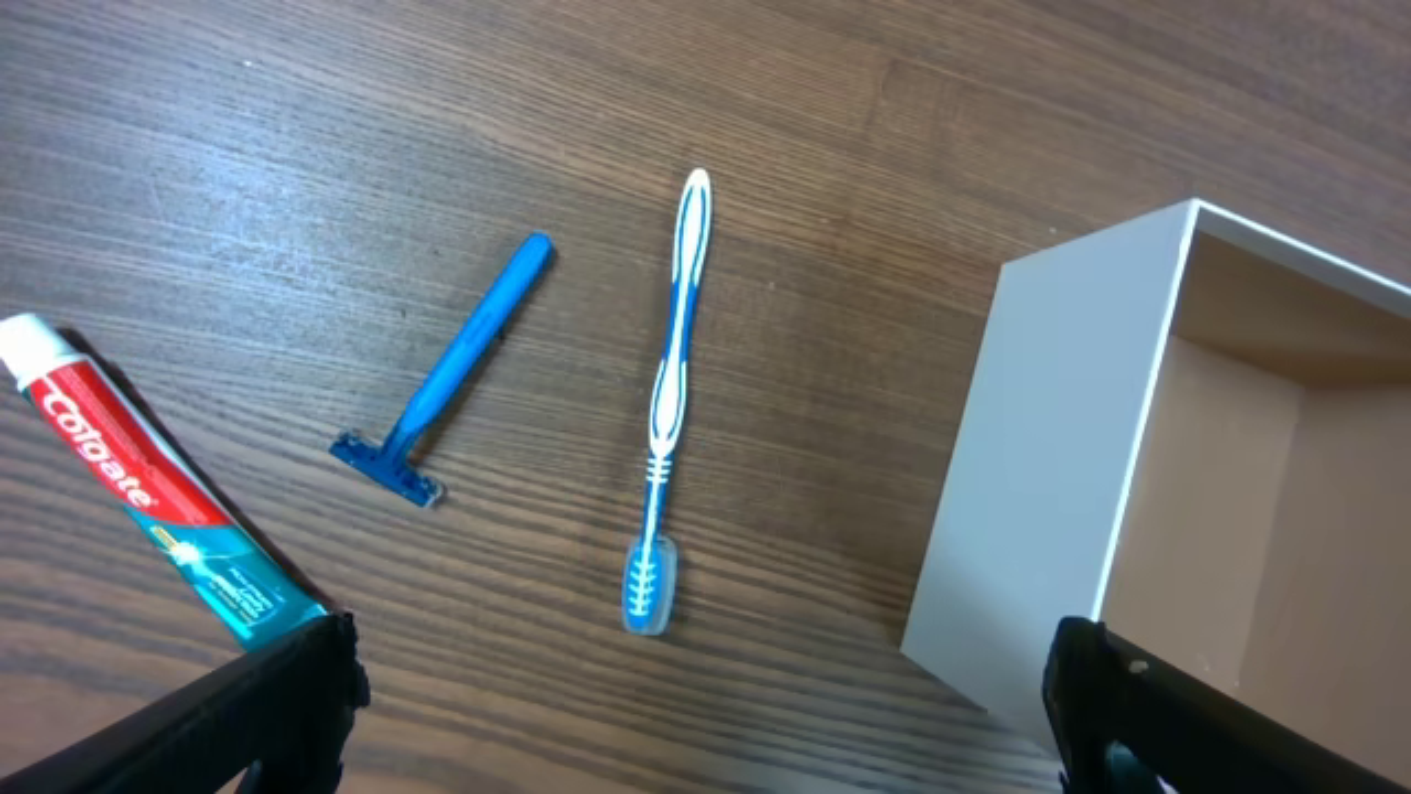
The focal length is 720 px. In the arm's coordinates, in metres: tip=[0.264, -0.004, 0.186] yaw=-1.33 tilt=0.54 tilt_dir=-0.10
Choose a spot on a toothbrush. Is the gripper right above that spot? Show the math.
Toothbrush: at (649, 576)
Spot straight below the gripper: (607, 504)
Offset right in the image ≈ 0.014 m
Offset up in the image ≈ -0.025 m
Image right, in the arm's axes = (cos(yaw), sin(yaw)) = (cos(-1.33), sin(-1.33)) = (0.238, -0.971)
Image up, in the arm's axes = (-sin(yaw), cos(yaw)) = (0.971, 0.238)
Move = offset right * image right + offset up * image up = 0.014 * (0.238, -0.971) + (-0.025) * (0.971, 0.238) = (-0.021, -0.020) m
Target = tip + move = (0.264, -0.004) + (-0.021, -0.020) = (0.243, -0.024) m
Length of the move = sqrt((-0.021)^2 + (-0.020)^2) = 0.029 m
Lined up (within 0.02 m)? 0.029 >= 0.02, so no
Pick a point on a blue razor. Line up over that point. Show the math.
Blue razor: at (380, 462)
Spot straight below the gripper: (607, 504)
Offset right in the image ≈ -0.084 m
Offset up in the image ≈ 0.018 m
Image right, in the arm's axes = (cos(yaw), sin(yaw)) = (cos(-1.33), sin(-1.33)) = (0.238, -0.971)
Image up, in the arm's axes = (-sin(yaw), cos(yaw)) = (0.971, 0.238)
Move = offset right * image right + offset up * image up = -0.084 * (0.238, -0.971) + 0.018 * (0.971, 0.238) = (-0.003, 0.086) m
Target = tip + move = (0.264, -0.004) + (-0.003, 0.086) = (0.261, 0.082) m
Length of the move = sqrt((-0.003)^2 + 0.086^2) = 0.086 m
Lined up already (within 0.02 m)? 0.086 >= 0.02, so no
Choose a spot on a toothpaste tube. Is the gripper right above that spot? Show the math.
Toothpaste tube: at (261, 605)
Spot straight below the gripper: (607, 504)
Offset right in the image ≈ -0.124 m
Offset up in the image ≈ -0.034 m
Image right, in the arm's axes = (cos(yaw), sin(yaw)) = (cos(-1.33), sin(-1.33)) = (0.238, -0.971)
Image up, in the arm's axes = (-sin(yaw), cos(yaw)) = (0.971, 0.238)
Move = offset right * image right + offset up * image up = -0.124 * (0.238, -0.971) + (-0.034) * (0.971, 0.238) = (-0.063, 0.112) m
Target = tip + move = (0.264, -0.004) + (-0.063, 0.112) = (0.201, 0.108) m
Length of the move = sqrt((-0.063)^2 + 0.112^2) = 0.129 m
Lined up (within 0.02 m)? 0.129 >= 0.02, so no
